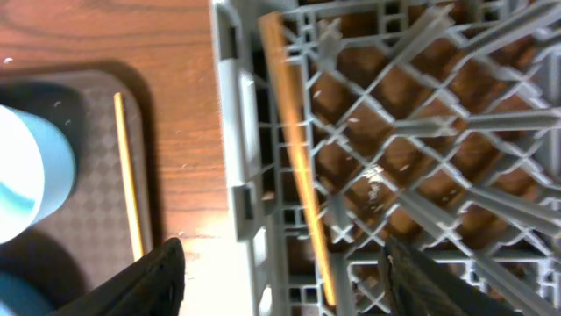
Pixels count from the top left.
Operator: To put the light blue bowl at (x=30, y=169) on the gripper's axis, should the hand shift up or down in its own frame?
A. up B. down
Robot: B
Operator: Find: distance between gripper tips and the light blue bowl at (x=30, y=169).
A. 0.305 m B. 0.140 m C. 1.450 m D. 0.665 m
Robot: A
